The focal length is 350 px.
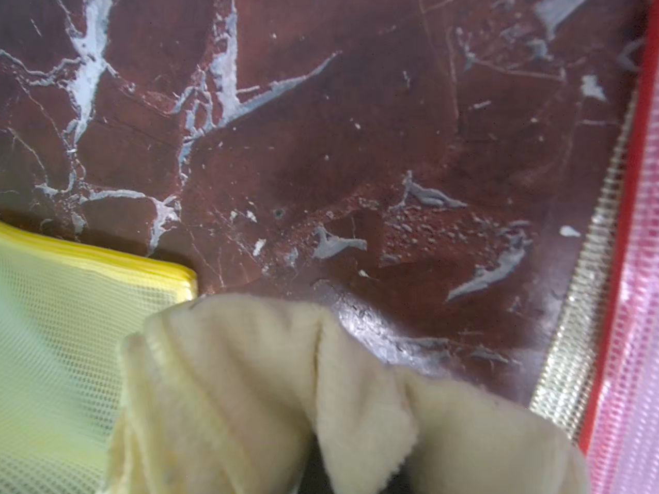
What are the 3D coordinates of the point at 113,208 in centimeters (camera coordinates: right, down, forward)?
(-11.9, -2.0, 20.1)

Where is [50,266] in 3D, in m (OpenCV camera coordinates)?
(-0.175, 0.011, 0.232)

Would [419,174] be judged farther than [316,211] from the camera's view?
No

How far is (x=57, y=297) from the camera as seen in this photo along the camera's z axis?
239 mm

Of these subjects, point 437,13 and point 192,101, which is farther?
point 192,101

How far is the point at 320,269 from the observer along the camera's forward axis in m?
0.156

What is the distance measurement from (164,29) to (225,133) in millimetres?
45

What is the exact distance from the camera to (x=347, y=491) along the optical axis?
0.069m

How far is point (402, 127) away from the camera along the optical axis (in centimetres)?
12.0

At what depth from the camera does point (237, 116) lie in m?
0.147

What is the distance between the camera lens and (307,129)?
0.136m

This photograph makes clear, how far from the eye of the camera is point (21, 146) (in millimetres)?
216

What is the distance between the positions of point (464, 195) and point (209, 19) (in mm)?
115

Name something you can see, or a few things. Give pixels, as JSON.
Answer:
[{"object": "bunched cream cloth", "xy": [238, 395]}]

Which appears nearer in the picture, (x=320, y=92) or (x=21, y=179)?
(x=320, y=92)

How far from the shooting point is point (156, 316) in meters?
0.096

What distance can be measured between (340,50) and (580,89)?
2.99 inches

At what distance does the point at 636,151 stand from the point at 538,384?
84 mm
